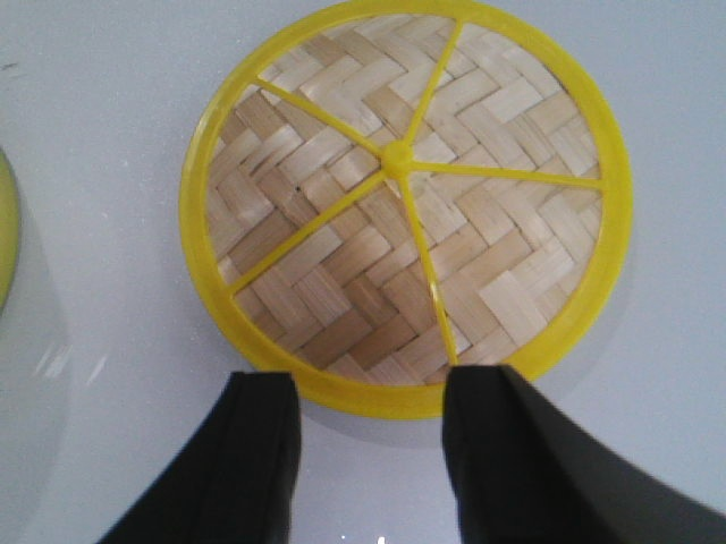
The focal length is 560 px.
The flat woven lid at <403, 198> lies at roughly 0.253m from the camera.
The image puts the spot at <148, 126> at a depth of 0.317m.
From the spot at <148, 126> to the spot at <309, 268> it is 0.138m.
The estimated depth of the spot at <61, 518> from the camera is 0.265m.
